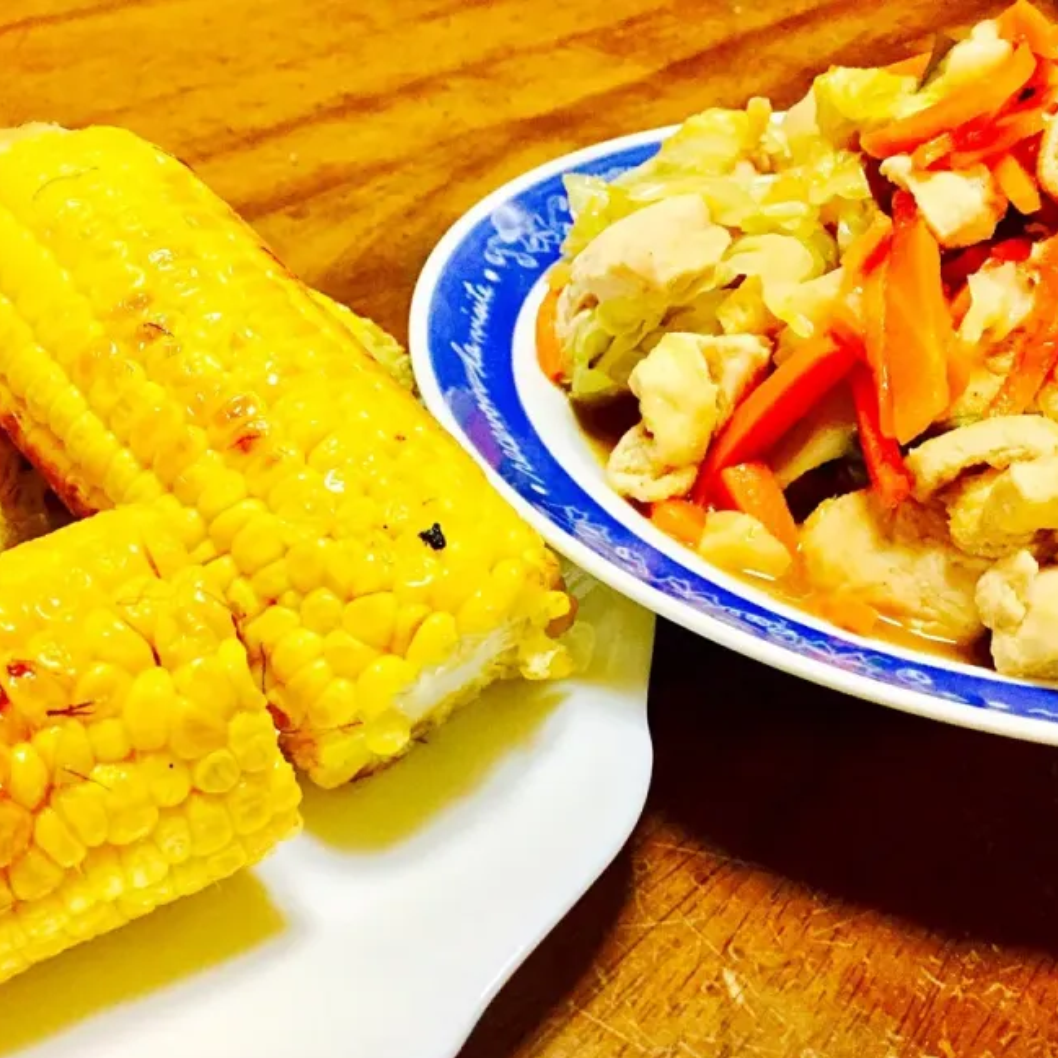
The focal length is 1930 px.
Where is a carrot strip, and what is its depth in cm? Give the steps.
Position in the image: (915, 326)
Edge pixels: (910, 201), (916, 436)
Span in pixels = √((916 - 910)² + (436 - 201)²) = 235 px
Real span ≈ 4.1 cm
Distance from the camera = focal length × real span / span in pixels = 1930 × 4.1 / 235 = 33.7 cm
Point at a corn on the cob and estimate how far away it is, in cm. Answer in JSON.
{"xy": [235, 436], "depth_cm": 28.9}
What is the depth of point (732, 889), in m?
0.300
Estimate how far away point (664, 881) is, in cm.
30.1
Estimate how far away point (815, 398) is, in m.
0.345
